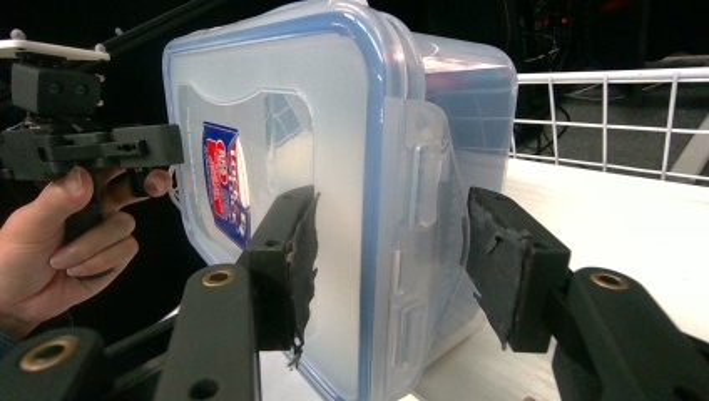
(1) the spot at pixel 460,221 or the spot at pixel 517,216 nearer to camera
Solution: the spot at pixel 517,216
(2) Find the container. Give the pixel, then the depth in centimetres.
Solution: 335,126, 9.4 cm
